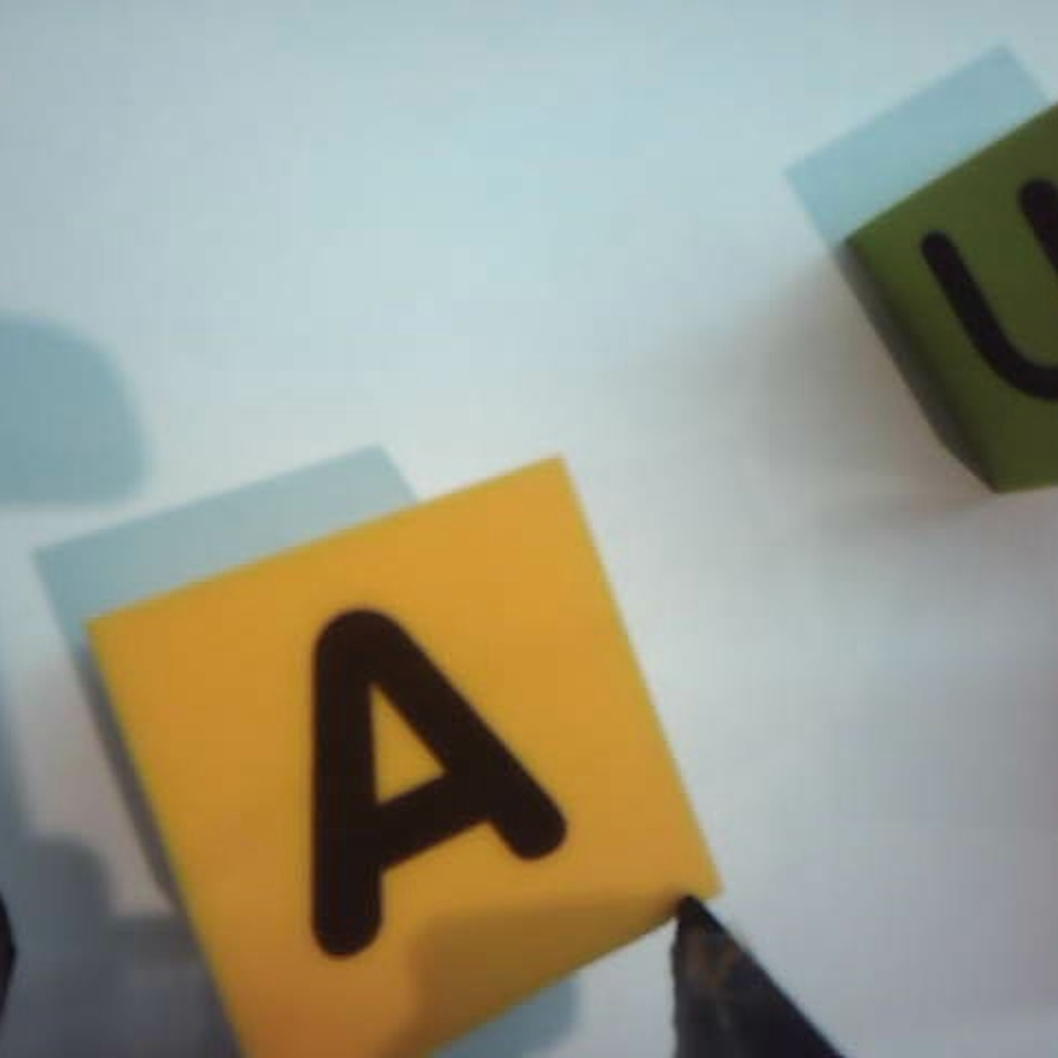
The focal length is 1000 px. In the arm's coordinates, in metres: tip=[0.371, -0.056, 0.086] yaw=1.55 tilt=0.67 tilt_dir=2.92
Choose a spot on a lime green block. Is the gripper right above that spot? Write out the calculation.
Lime green block: pixel (997, 265)
Going straight down, the gripper lands at: (337, 932)
Gap right in the image ≈ 0.089 m
Gap up in the image ≈ 0.083 m
Image right, in the arm's axes = (cos(yaw), sin(yaw)) = (cos(1.55), sin(1.55)) = (0.021, 1.000)
Image up, in the arm's axes = (-sin(yaw), cos(yaw)) = (-1.000, 0.021)
Move = gap right × image right + gap up × image up = 0.089 × (0.021, 1.000) + 0.083 × (-1.000, 0.021) = (-0.081, 0.091) m
Goal = tip + move = (0.371, -0.056) + (-0.081, 0.091) = (0.290, 0.035) m
Length of the move = √((-0.081)² + 0.091²) = 0.122 m
Lined up (within 0.02 m)? 0.122 ≥ 0.02, so no
